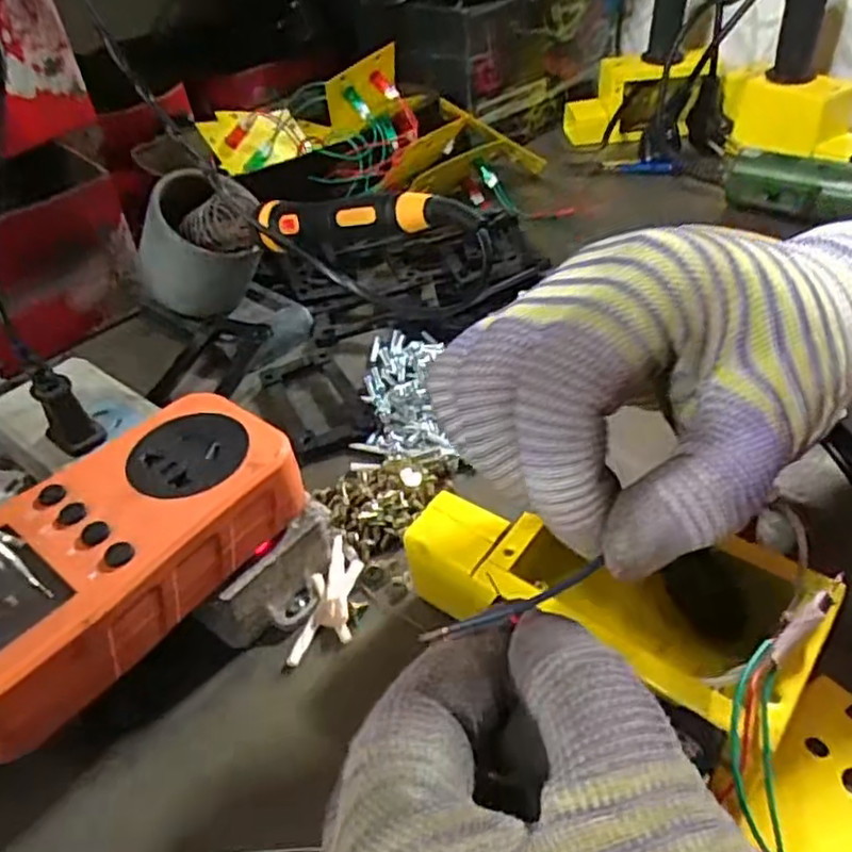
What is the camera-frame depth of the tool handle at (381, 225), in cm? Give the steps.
Edges: (261, 226), (478, 212)
Physical span across the line of sight ≈ 9.8 cm
Span in the image = sqrt((478 - 261)^2 + (226 - 212)^2) = 217 px
Focal length ≈ 700 px
Depth = focal length * physical span / span in the image = 700 * 9.8 / 217 = 31.6 cm
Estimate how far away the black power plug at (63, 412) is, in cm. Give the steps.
Edges: (35, 371), (91, 451)
Physical span across the line of sight ≈ 4.1 cm
Span in the image = sqrt((91 - 35)^2 + (451 - 371)^2) = 98 px
Depth = focal length * physical span / span in the image = 700 * 4.1 / 98 = 29.3 cm
